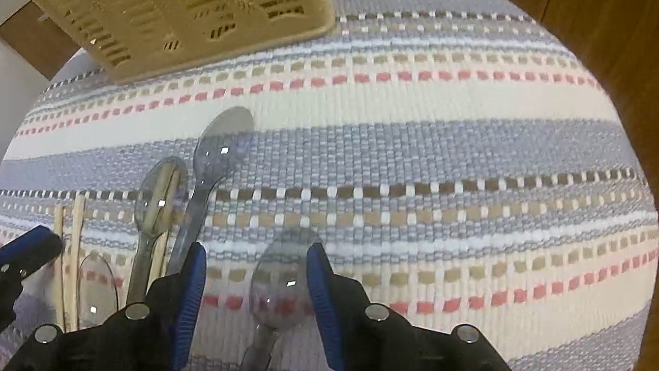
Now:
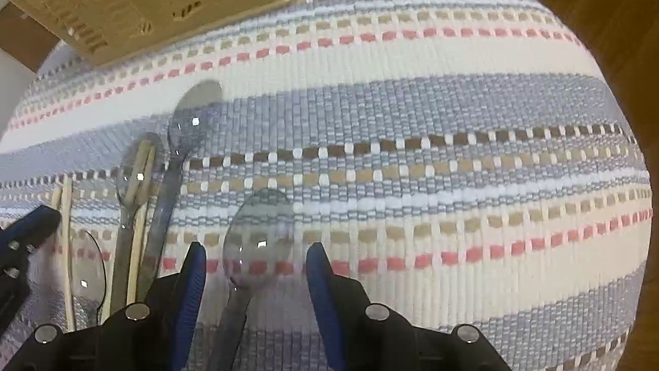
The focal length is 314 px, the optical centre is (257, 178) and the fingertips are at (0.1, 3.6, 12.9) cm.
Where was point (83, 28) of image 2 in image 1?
[107, 38]
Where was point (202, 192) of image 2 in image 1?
[229, 225]
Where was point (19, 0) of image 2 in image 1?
[42, 1]
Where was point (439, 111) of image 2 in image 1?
[472, 155]
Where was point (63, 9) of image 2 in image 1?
[88, 17]
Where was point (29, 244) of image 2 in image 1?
[23, 269]
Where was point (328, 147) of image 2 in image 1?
[364, 187]
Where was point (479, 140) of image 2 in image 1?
[509, 186]
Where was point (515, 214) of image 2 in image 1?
[539, 259]
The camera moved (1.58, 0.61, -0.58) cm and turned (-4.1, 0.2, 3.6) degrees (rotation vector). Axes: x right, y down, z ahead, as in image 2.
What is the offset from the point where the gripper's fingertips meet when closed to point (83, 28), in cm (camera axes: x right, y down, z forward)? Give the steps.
Same point in image 1: (107, 38)
Lens distortion: too large to triangulate
Estimated depth ≈ 18.8 cm
Right of the camera ≈ -13.0 cm
Down from the camera ≈ -11.2 cm
Offset = (right, down, depth) − fingertips = (-13.0, -11.2, 18.8) − (0.1, 3.6, 12.9) = (-13.1, -14.8, 5.9) cm
Between the fingers? no
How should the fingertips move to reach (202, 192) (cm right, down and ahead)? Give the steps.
Same point in image 1: (229, 225)
Lens distortion: small
Corrected for the turn = (229, 225) rotated by (4.1, -0.2, -3.6) degrees = (230, 204)
Shift in x = 230 − 202 = 28 px
Pixels from centre = 230 − 257 = -27 px
Depth = (focal length × move right − pixels from centre × move ahead) ÷ shift = (314 × 1.58 − (-27) × (-0.58)) ÷ 28 = (496.12 − 15.66) ÷ 28 = 480.46 ÷ 28 = 17.2 cm
Right of the camera = (x − centre x) × depth ÷ focal length = (202 − 257) × 17.2 ÷ 314 = -3.0 cm
Down from the camera = (y − centre y) × depth ÷ focal length = (192 − 178) × 17.2 ÷ 314 = 0.8 cm
Offset = (right, down, depth) − fingertips = (-3.0, 0.8, 17.2) − (0.1, 3.6, 12.9) = (-3.1, -2.8, 4.3) cm
Between the fingers? no
